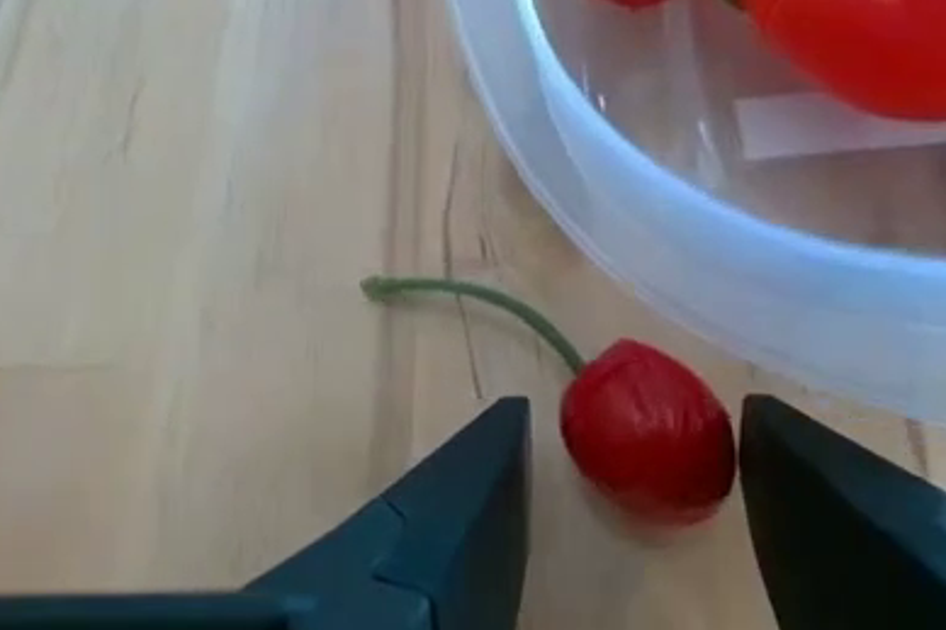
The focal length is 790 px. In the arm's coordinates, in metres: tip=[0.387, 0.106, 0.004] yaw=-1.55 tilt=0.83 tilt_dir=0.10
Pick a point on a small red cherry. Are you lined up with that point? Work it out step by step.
Small red cherry: at (648, 431)
Going straight down, the gripper lands at: (644, 430)
Error right in the picture ≈ 0.000 m
Error up in the picture ≈ -0.002 m
Picture right, in the arm's axes = (cos(yaw), sin(yaw)) = (cos(-1.55), sin(-1.55)) = (0.021, -1.000)
Picture up, in the arm's axes = (-sin(yaw), cos(yaw)) = (1.000, 0.021)
Move = error right × picture right + error up × picture up = 0.000 × (0.021, -1.000) + (-0.002) × (1.000, 0.021) = (-0.002, 0.000) m
Goal = tip + move = (0.387, 0.106) + (-0.002, 0.000) = (0.385, 0.106) m
Distance to move = √((-0.002)² + 0.000²) = 0.002 m
Lined up (within 0.02 m)? 0.002 < 0.02, so yes
